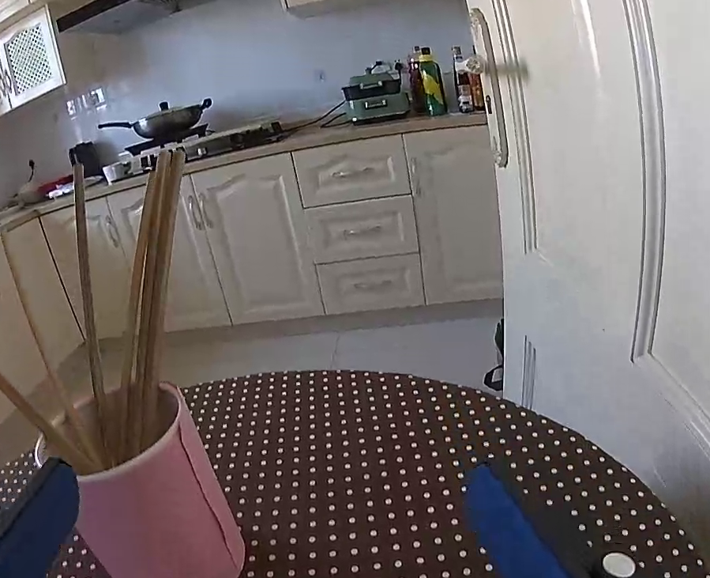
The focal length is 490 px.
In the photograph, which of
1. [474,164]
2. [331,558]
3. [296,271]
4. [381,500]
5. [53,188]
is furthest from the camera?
[53,188]

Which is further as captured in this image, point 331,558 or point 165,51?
point 165,51

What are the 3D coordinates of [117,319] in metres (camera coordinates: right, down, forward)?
(-1.077, 0.131, 2.035)

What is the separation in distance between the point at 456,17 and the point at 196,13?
117.4cm

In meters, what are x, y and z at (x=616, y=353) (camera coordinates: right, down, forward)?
(0.279, 0.061, 0.460)

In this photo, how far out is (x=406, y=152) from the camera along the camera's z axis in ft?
5.442

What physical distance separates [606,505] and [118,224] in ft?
6.518

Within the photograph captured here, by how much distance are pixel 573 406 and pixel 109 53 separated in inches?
97.06

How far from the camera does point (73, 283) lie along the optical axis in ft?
6.400

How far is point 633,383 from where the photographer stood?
0.422 m

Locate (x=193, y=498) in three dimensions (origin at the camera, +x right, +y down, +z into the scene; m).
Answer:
(-0.074, 0.098, 0.204)

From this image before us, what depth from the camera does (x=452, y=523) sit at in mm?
254

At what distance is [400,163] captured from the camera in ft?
5.507

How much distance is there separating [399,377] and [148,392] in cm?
22.4

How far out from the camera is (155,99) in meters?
2.111

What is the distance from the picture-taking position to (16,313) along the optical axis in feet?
5.345

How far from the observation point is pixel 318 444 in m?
0.334

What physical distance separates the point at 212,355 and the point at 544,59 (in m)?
1.696

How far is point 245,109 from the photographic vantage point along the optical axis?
2.125 m

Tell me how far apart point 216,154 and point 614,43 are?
65.97 inches

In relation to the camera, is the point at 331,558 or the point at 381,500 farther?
the point at 381,500

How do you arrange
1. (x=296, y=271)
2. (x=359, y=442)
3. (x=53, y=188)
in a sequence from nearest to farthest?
(x=359, y=442), (x=296, y=271), (x=53, y=188)

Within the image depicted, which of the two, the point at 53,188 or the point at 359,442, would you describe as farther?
the point at 53,188
